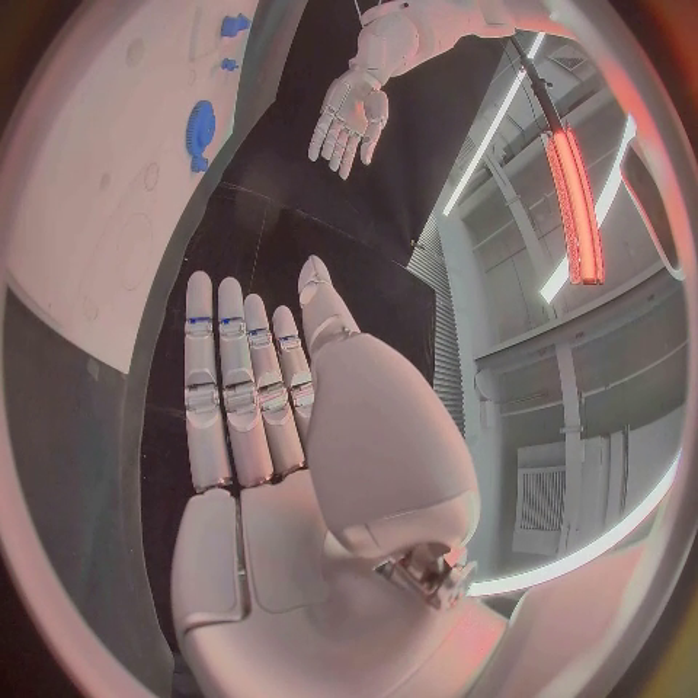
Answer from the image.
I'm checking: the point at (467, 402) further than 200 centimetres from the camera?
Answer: no
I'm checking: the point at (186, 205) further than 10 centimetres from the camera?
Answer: yes
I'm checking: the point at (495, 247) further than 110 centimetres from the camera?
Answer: yes
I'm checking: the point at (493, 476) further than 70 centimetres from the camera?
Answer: yes
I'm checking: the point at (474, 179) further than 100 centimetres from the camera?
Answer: yes
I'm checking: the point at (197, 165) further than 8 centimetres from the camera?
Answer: yes
